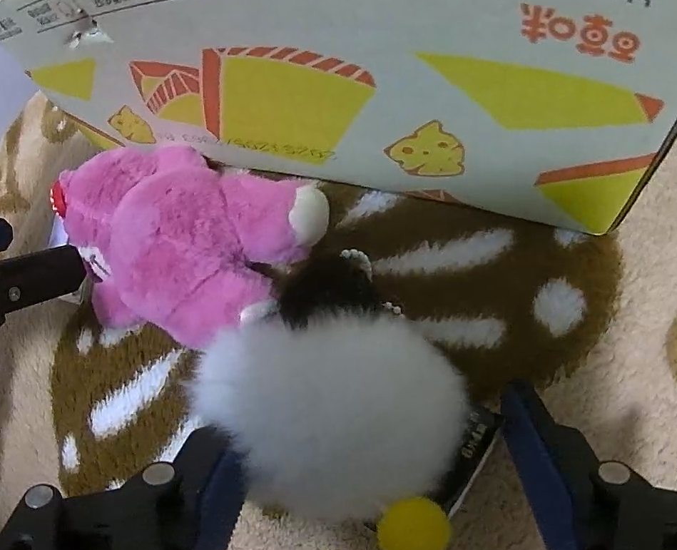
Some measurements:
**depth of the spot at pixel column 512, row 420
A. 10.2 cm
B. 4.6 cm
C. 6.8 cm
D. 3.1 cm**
A

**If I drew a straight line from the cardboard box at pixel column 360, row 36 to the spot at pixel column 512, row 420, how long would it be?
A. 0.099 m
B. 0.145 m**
A

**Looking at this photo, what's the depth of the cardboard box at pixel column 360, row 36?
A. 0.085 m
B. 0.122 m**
A

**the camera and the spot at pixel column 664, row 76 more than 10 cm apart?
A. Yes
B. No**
B

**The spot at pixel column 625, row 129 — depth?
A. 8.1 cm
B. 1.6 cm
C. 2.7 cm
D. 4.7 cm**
A

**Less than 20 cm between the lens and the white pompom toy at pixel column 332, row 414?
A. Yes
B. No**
A

